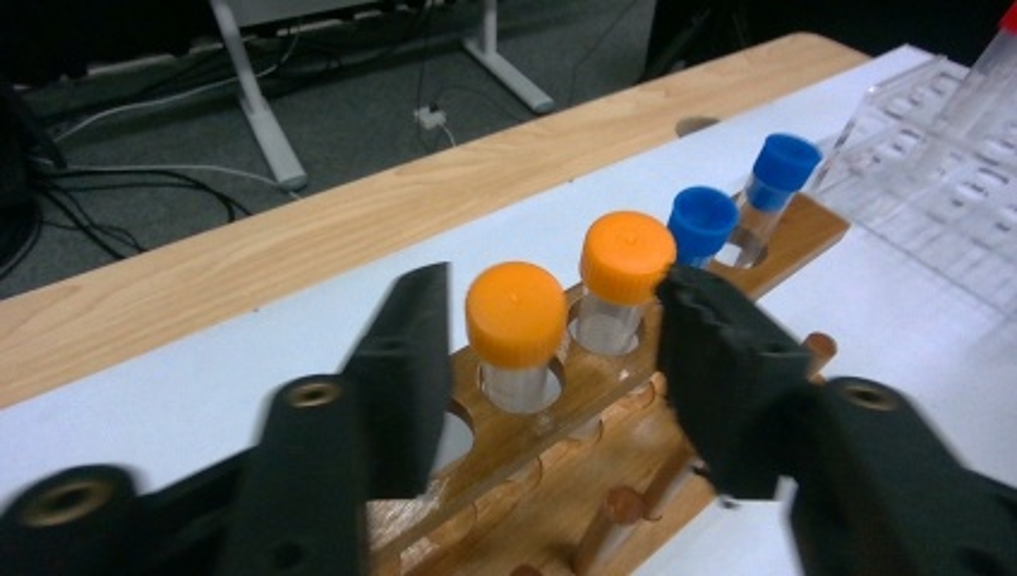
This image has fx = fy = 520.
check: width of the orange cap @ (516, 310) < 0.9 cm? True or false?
False
